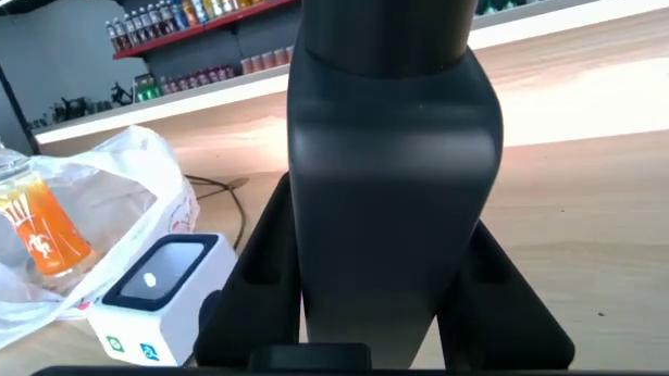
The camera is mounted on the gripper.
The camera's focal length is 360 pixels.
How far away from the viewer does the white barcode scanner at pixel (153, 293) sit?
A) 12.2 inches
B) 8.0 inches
A
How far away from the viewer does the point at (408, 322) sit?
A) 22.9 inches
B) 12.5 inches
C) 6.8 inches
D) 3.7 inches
D
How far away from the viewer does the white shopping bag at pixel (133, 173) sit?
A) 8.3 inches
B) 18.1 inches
B
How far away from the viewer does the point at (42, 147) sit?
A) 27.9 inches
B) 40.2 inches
A
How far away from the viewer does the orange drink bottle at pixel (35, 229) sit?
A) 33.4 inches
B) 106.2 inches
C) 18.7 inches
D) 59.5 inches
C
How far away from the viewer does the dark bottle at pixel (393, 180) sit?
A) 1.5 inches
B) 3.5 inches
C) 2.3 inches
C
